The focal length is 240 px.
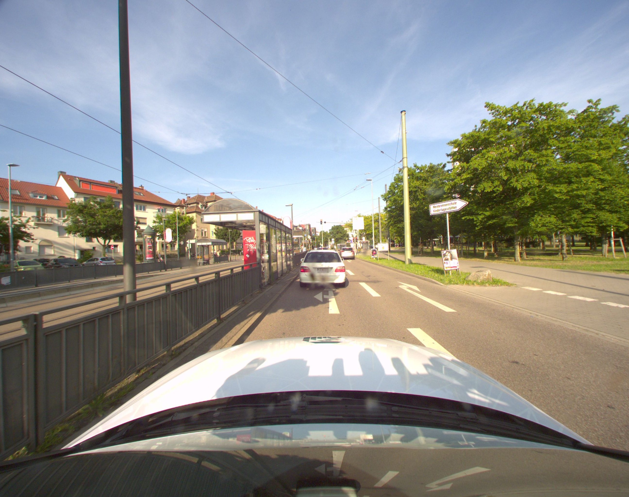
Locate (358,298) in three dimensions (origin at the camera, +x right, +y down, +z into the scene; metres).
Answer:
(1.19, 1.54, 7.08)

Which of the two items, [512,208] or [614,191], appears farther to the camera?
[512,208]

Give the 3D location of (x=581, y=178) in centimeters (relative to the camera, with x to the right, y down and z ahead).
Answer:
(1295, -333, 1159)

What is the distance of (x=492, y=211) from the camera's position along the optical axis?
14.8 meters

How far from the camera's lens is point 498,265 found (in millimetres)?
12943

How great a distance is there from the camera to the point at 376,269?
54.3 feet

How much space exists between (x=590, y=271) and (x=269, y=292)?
41.6ft

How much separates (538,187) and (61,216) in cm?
6312

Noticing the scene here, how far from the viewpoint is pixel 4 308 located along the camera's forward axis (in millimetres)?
7905

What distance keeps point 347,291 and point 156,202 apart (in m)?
60.3

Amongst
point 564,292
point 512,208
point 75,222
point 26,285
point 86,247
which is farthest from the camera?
point 86,247

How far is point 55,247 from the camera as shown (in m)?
39.2

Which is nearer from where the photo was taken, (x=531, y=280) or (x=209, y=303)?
(x=209, y=303)

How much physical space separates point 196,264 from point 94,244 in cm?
3368

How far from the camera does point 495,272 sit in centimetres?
1091

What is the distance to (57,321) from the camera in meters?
5.97

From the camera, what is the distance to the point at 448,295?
724 cm

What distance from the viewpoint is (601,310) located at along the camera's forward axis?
5.00m

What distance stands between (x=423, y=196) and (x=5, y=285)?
3174cm

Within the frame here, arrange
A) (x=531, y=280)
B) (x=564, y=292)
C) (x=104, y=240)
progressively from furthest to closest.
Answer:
1. (x=104, y=240)
2. (x=531, y=280)
3. (x=564, y=292)

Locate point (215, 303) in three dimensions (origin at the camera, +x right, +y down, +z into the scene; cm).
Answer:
(-194, 104, 443)

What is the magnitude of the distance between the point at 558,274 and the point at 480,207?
774cm

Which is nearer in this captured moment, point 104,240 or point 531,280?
point 531,280
